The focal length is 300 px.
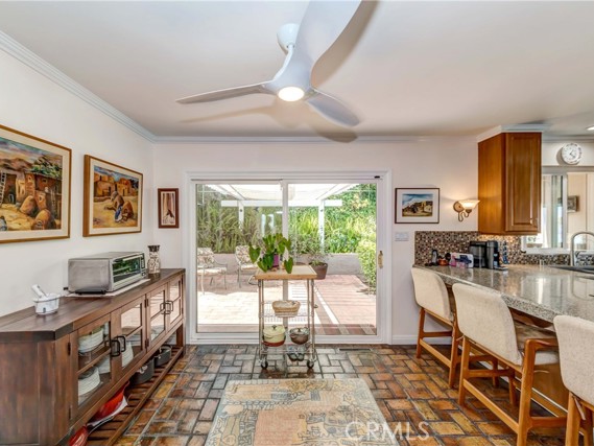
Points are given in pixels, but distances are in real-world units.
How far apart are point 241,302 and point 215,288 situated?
1.14 ft

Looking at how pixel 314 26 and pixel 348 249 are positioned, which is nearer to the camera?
pixel 314 26

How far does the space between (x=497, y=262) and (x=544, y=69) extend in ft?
6.03

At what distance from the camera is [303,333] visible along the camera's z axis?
291 cm

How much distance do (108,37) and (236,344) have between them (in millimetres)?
2974

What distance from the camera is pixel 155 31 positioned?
1.53 m

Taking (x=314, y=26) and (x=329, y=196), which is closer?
(x=314, y=26)

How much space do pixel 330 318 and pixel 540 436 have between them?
2052 millimetres

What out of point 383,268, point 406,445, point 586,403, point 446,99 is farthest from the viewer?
point 383,268

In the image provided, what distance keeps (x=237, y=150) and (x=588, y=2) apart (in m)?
2.81

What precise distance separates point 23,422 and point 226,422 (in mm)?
1124

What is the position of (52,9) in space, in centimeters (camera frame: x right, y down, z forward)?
(-113, -98, 139)

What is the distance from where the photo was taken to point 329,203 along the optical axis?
3.55 meters

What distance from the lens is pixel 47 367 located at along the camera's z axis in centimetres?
136

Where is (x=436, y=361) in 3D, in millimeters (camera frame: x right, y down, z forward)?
(1364, 1356, 2994)

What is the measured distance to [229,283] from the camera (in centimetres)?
356

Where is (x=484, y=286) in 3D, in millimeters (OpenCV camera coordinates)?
(1395, 473, 2284)

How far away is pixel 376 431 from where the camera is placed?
6.49ft

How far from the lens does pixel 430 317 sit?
135 inches

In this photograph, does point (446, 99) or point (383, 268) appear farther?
point (383, 268)

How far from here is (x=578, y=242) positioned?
3466mm

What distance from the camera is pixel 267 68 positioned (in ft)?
6.18

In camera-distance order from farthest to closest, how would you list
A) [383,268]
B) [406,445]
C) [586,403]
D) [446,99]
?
[383,268] → [446,99] → [406,445] → [586,403]
